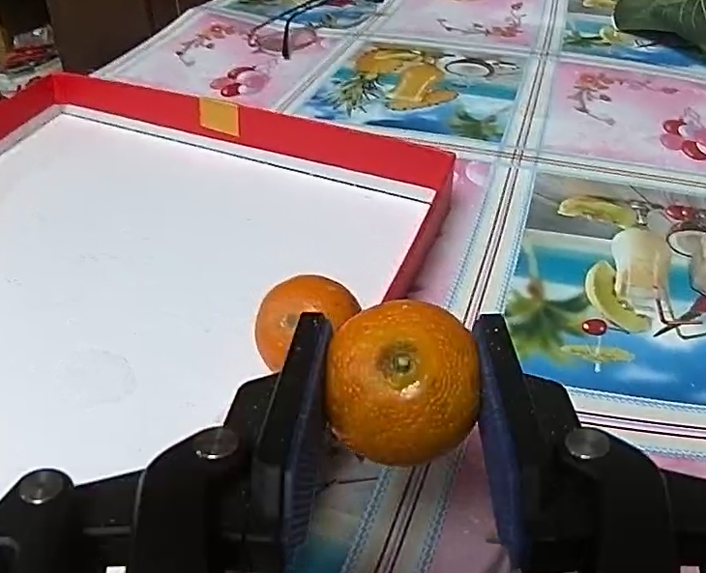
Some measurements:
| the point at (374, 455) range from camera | 4.2 inches. |
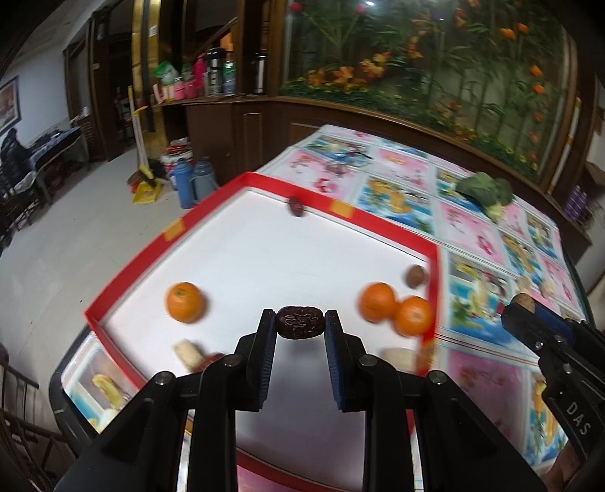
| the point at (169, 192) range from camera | 67.1 inches. |
